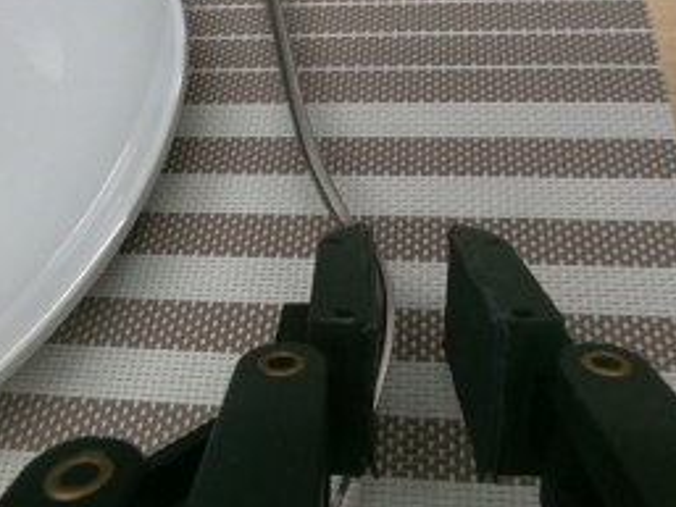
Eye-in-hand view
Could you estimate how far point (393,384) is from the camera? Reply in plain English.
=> It's 11.7cm away.
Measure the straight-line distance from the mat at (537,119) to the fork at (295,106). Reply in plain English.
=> It's about 6.2cm.
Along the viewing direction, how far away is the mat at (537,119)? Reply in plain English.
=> Somewhere near 14.0cm.
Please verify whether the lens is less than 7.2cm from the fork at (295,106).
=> No.
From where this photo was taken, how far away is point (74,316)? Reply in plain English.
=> Point (74,316) sits about 13.2cm away.
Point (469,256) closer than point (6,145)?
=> Yes.
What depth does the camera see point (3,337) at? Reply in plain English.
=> Approximately 11.1cm.
